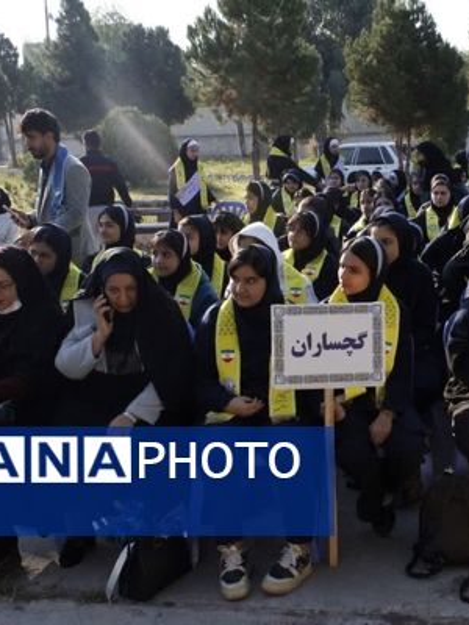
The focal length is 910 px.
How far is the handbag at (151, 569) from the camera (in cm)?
377.9
